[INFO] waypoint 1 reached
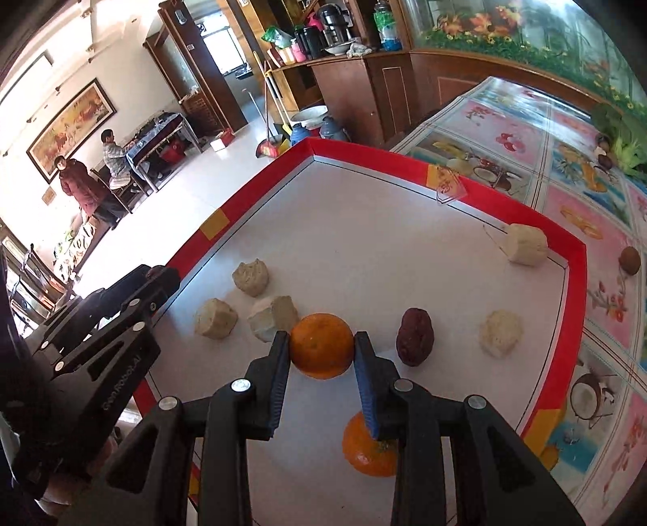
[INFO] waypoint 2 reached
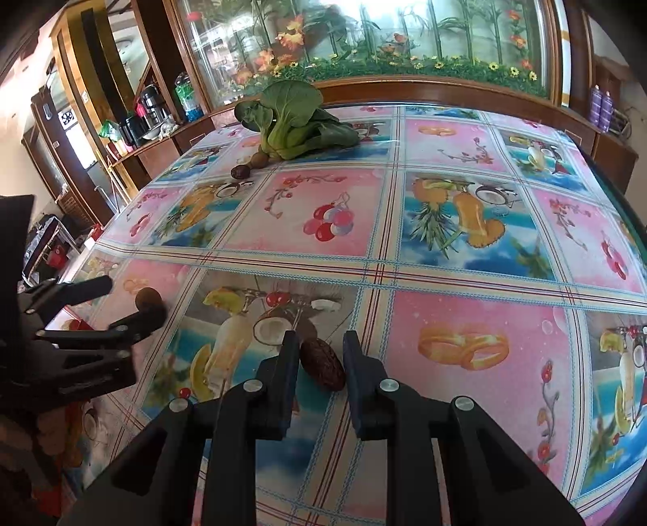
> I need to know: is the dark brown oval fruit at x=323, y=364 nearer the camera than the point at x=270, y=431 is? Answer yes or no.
no
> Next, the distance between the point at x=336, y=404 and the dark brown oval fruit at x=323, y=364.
0.9 inches
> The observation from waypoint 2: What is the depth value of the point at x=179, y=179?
14.1 inches
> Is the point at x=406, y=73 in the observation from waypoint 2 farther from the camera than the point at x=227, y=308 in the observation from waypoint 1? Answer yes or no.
yes
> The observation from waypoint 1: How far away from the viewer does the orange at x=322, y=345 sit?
4.3 inches
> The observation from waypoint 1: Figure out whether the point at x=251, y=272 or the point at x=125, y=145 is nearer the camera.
the point at x=251, y=272
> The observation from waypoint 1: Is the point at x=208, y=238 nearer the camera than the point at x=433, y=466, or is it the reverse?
the point at x=433, y=466
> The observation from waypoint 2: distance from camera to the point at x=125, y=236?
11.1 inches
